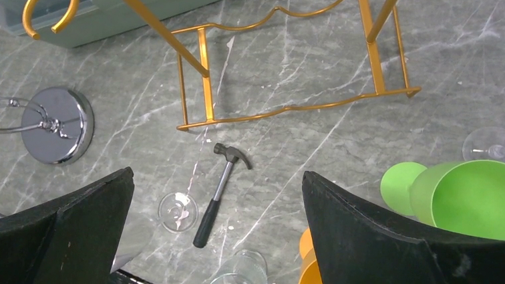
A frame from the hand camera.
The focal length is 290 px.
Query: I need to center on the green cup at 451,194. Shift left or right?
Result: right
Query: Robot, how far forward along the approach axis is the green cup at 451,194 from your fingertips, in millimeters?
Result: 81 millimeters
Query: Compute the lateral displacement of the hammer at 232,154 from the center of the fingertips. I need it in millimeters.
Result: 14 millimeters to the right
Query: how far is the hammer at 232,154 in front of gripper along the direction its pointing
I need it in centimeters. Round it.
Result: 19 centimeters
